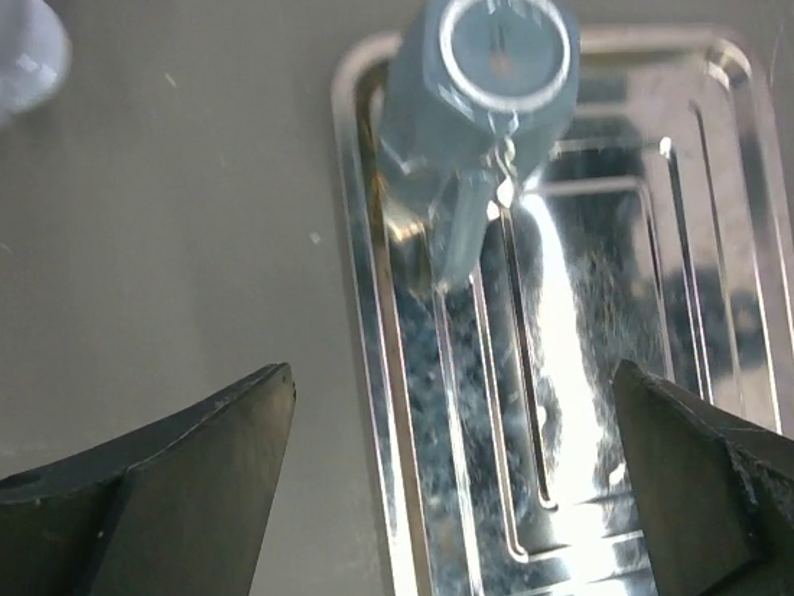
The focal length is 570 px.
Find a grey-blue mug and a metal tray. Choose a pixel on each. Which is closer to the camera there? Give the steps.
Grey-blue mug: pixel (480, 98), depth ≈ 19.4 cm
Metal tray: pixel (644, 250), depth ≈ 32.6 cm
Depths: 19.4 < 32.6
Closer: grey-blue mug
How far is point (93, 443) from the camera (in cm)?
26.5
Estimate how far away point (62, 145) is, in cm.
26.9
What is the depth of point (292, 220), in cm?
28.9
